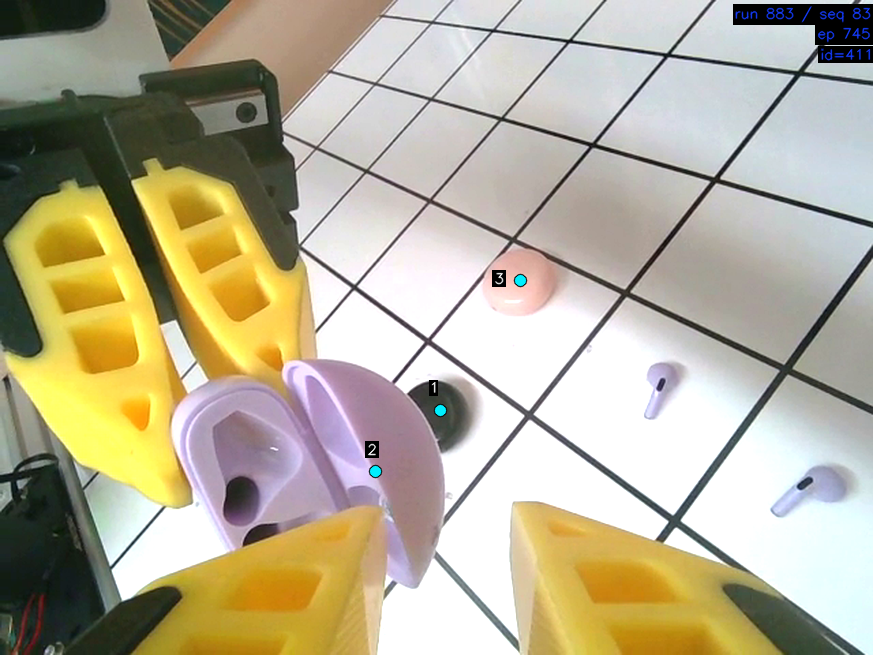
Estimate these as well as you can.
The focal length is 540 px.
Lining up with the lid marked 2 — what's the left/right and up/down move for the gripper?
Left 1.2 cm and up 1.2 cm.
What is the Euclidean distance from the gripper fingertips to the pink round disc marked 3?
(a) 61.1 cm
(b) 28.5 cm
b
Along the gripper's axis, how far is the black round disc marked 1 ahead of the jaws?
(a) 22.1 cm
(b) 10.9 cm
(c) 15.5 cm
a
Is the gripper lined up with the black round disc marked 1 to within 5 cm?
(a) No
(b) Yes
a
